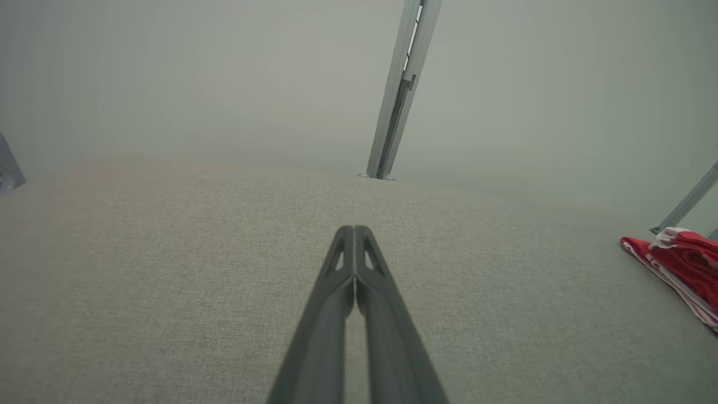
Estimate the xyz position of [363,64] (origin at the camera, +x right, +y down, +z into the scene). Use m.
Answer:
(0.006, -0.330, 0.615)

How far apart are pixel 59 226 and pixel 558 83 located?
0.935 metres

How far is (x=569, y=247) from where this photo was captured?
38.3 cm

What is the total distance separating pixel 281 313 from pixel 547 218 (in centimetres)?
45.3

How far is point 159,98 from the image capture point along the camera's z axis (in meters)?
0.625

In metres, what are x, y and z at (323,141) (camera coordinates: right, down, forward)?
(-0.095, -0.182, 0.708)

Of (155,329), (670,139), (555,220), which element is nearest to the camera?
(155,329)

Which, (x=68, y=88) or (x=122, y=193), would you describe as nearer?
(x=122, y=193)

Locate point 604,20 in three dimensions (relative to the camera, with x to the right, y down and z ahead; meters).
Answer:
(0.545, -0.429, 0.586)

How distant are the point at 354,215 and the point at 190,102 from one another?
554 millimetres

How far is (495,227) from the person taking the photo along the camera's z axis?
38.7 centimetres

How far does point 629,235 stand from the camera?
47.8 centimetres

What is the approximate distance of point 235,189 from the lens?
0.355 meters

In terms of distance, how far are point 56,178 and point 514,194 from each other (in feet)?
3.238

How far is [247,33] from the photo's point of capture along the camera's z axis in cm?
56.7

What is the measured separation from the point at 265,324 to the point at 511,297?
0.233 metres

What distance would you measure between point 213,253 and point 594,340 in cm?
36.5

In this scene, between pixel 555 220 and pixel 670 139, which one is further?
pixel 670 139

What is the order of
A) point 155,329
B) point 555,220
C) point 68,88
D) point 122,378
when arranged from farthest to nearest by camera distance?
point 68,88 > point 555,220 > point 155,329 > point 122,378

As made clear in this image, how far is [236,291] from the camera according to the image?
22.2 cm

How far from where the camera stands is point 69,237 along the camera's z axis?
0.788 ft

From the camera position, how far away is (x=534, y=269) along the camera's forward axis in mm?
319
